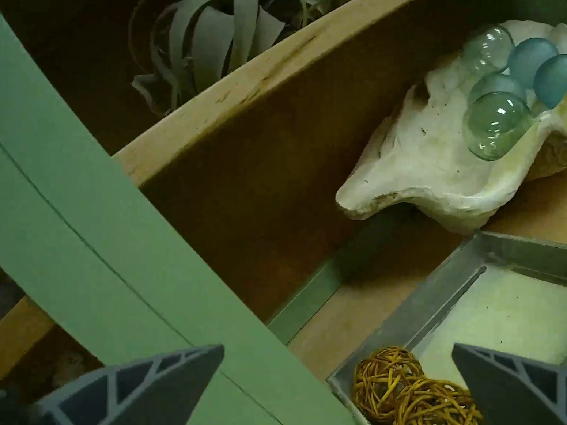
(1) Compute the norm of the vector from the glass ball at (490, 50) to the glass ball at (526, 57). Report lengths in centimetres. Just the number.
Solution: 6.7
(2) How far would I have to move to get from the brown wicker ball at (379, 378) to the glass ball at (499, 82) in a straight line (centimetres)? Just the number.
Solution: 52.8
